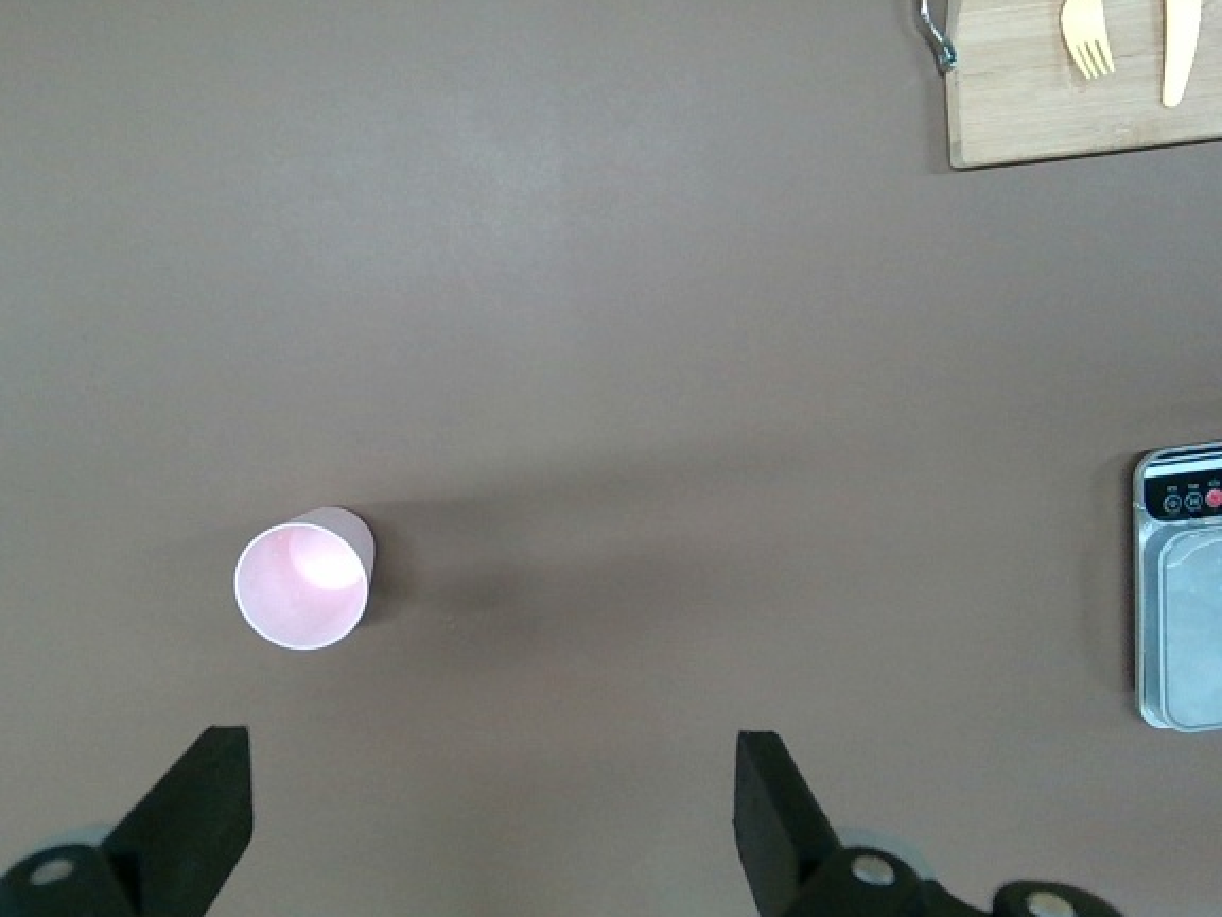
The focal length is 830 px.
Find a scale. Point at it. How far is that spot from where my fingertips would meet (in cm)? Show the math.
Where the fingertips would meet: at (498, 749), depth ~ 16.4 cm
Scale: at (1176, 482), depth ~ 55.0 cm
Ahead = object depth - fingertip depth = 55.0 - 16.4 = 38.6 cm
Right of the fingertips ~ 43.3 cm
Down from the fingertips ~ -3.2 cm
Distance = sqrt(ahead**2 + right**2 + down**2) = sqrt(38.6**2 + 43.3**2 + (-3.2)**2) = 58.1 cm
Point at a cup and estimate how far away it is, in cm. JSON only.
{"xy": [304, 572], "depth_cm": 54.2}
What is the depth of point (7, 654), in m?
0.553
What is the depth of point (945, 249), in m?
0.535
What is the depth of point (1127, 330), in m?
0.548
